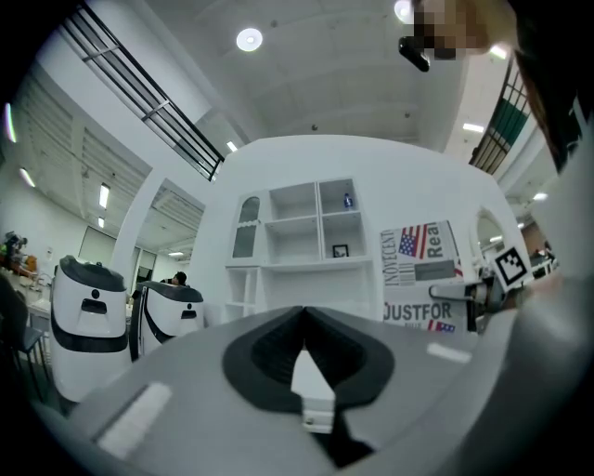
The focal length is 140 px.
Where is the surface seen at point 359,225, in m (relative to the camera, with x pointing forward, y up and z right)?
(0.997, 0.089, 0.453)

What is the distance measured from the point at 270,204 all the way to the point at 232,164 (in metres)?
1.823

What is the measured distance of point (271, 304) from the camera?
1.001 meters

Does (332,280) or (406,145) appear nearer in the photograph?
(332,280)

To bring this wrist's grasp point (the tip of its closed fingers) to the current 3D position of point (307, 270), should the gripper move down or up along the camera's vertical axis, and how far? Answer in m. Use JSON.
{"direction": "down", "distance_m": 0.191}

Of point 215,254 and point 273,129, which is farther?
point 273,129

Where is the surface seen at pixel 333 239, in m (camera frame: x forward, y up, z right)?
(1.117, -0.017, 0.281)

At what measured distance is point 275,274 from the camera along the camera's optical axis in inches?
44.59

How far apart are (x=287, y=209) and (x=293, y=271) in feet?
1.986

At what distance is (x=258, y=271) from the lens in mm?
910

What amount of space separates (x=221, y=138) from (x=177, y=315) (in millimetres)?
4149

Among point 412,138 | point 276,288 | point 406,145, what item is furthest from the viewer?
point 412,138

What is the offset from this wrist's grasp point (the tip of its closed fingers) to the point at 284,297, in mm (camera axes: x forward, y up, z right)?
(939, -418, -123)

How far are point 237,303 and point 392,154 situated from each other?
2.138 m

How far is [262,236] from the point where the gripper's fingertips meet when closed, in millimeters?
921

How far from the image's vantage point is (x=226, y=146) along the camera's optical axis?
10.834 feet

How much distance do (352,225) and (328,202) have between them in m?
0.337

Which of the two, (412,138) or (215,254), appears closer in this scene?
(215,254)

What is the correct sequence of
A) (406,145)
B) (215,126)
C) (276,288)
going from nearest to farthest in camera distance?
(276,288)
(406,145)
(215,126)

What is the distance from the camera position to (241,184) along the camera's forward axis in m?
1.858

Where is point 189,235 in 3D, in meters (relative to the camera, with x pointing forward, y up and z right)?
(3.469, 0.046, -3.177)

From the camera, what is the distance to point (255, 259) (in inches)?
36.35

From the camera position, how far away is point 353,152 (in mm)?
1475

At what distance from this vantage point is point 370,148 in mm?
1439

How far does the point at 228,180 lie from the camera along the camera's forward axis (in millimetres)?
2052

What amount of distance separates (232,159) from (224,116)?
1613 mm

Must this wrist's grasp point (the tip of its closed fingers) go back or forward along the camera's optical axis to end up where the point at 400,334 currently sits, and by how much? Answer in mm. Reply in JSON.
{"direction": "back", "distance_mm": 55}
